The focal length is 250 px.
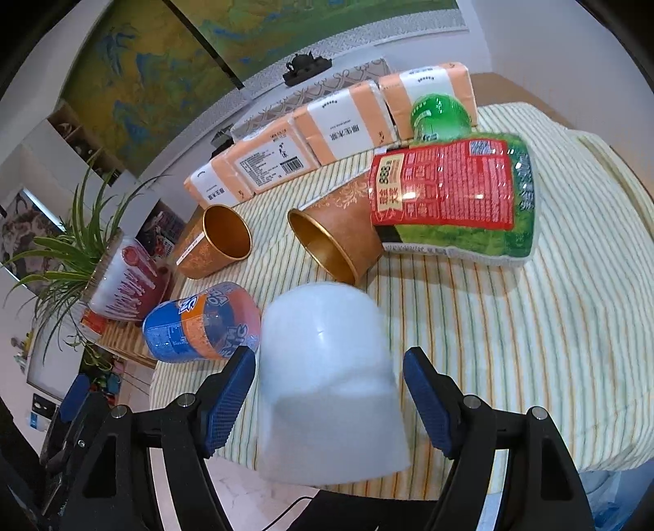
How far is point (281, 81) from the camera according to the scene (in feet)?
3.922

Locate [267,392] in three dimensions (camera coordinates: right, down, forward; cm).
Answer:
(-2.8, 5.1, 10.7)

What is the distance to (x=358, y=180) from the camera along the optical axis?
170 millimetres

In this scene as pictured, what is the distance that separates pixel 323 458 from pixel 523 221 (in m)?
0.139

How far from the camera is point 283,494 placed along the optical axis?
70.5cm

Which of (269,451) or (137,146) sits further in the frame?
(137,146)

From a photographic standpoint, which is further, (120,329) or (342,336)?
(120,329)

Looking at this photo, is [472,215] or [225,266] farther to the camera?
[225,266]

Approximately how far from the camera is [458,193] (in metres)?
0.109

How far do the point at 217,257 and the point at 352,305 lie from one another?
0.655ft

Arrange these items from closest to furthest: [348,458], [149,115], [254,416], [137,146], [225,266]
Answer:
[348,458] < [254,416] < [225,266] < [149,115] < [137,146]

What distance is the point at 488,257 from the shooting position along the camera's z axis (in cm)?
12.1

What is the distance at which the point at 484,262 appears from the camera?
5.23 inches

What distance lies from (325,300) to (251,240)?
0.719 feet

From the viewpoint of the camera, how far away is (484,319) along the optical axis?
0.139 metres

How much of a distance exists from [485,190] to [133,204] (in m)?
2.723

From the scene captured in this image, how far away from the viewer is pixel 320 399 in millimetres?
94

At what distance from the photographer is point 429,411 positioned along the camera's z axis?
8.1cm

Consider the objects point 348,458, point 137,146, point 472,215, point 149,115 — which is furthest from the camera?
point 137,146

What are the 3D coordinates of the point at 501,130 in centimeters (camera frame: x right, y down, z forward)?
(20.8, -18.2, 20.6)

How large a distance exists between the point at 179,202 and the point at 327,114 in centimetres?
248.4

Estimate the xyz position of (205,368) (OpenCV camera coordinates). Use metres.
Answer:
(-0.126, 0.088, 0.228)

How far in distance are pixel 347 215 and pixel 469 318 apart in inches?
4.06
